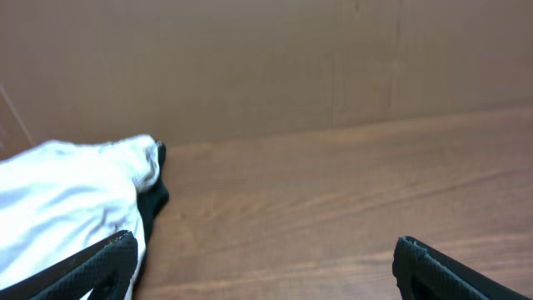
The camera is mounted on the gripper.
Question: Tell me whether the shorts at column 67, row 200 is left or right of the end effector.
a: left b: right
Answer: a

Question: Along the approach direction, how far must the gripper still advance to reach the shorts at column 67, row 200?
a: 5 centimeters b: 3 centimeters c: 10 centimeters d: 18 centimeters
Answer: d

